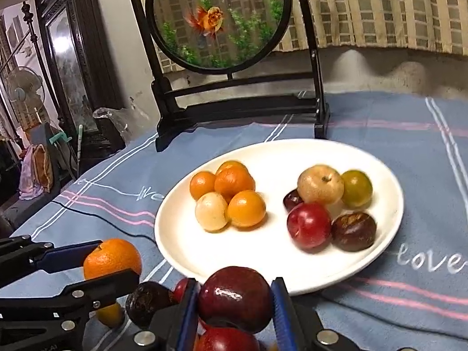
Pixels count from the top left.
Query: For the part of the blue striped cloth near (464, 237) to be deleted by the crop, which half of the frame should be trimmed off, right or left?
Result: right
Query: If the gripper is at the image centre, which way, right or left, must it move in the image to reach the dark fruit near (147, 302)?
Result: left
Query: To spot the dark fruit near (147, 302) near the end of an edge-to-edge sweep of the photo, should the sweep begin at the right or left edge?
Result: right
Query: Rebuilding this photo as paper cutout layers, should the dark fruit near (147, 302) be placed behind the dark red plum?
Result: yes
